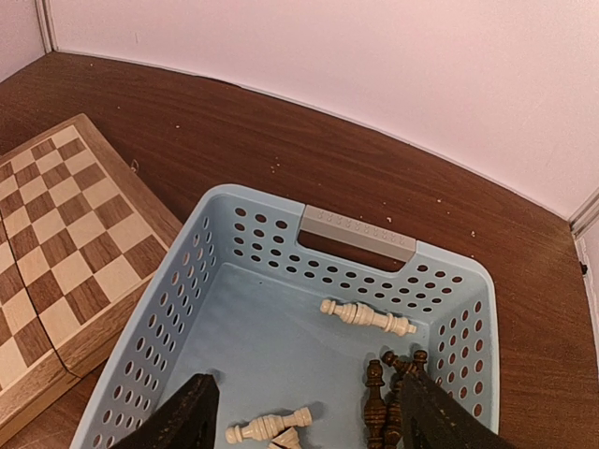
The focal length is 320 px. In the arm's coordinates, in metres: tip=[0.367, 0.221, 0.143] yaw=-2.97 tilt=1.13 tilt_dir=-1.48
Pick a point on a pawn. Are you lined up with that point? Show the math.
Pawn: at (265, 427)
Going straight down, the gripper lands at: (280, 420)
Gap right in the picture ≈ -0.009 m
Gap up in the picture ≈ -0.006 m
Picture right, in the arm's axes = (cos(yaw), sin(yaw)) = (cos(-2.97), sin(-2.97)) = (-0.985, -0.171)
Picture up, in the arm's axes = (-sin(yaw), cos(yaw)) = (0.171, -0.985)
Move = gap right × picture right + gap up × picture up = -0.009 × (-0.985, -0.171) + (-0.006) × (0.171, -0.985) = (0.008, 0.007) m
New position = tip + move = (0.367, 0.221) + (0.008, 0.007) = (0.375, 0.228) m
Length of the move = √(0.008² + 0.007²) = 0.011 m
Lined up (within 0.02 m)? 0.011 < 0.02, so yes
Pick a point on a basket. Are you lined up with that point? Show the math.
Basket: at (227, 309)
Going straight down, the gripper lands at: (280, 420)
Gap right in the picture ≈ -0.042 m
Gap up in the picture ≈ 0.085 m
Picture right, in the arm's axes = (cos(yaw), sin(yaw)) = (cos(-2.97), sin(-2.97)) = (-0.985, -0.171)
Picture up, in the arm's axes = (-sin(yaw), cos(yaw)) = (0.171, -0.985)
Move = gap right × picture right + gap up × picture up = -0.042 × (-0.985, -0.171) + 0.085 × (0.171, -0.985) = (0.056, -0.077) m
New position = tip + move = (0.367, 0.221) + (0.056, -0.077) = (0.423, 0.144) m
Length of the move = √(0.056² + (-0.077)²) = 0.095 m
Lined up (within 0.02 m)? 0.095 ≥ 0.02, so no
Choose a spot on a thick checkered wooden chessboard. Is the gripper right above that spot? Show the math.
Thick checkered wooden chessboard: at (88, 236)
Going straight down, the gripper lands at: (280, 420)
Gap right in the picture ≈ -0.169 m
Gap up in the picture ≈ 0.121 m
Picture right, in the arm's axes = (cos(yaw), sin(yaw)) = (cos(-2.97), sin(-2.97)) = (-0.985, -0.171)
Picture up, in the arm's axes = (-sin(yaw), cos(yaw)) = (0.171, -0.985)
Move = gap right × picture right + gap up × picture up = -0.169 × (-0.985, -0.171) + 0.121 × (0.171, -0.985) = (0.187, -0.090) m
New position = tip + move = (0.367, 0.221) + (0.187, -0.090) = (0.554, 0.131) m
Length of the move = √(0.187² + (-0.090)²) = 0.208 m
Lined up (within 0.02 m)? 0.208 ≥ 0.02, so no
